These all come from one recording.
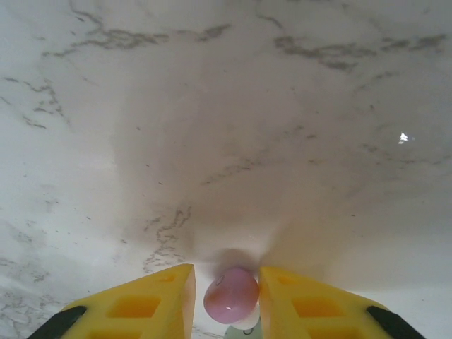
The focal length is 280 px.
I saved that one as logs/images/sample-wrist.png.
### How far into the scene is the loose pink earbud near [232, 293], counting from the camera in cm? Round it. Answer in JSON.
{"value_cm": 9}

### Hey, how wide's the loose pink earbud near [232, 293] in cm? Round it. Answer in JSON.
{"value_cm": 2}

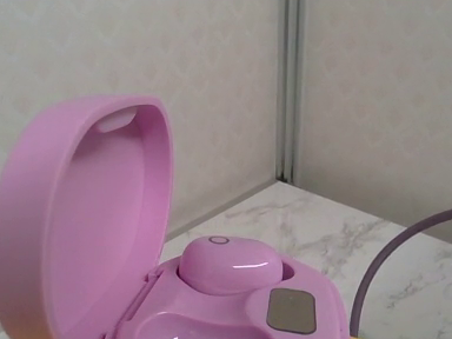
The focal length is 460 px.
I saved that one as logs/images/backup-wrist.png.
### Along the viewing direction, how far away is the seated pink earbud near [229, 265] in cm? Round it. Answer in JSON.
{"value_cm": 9}

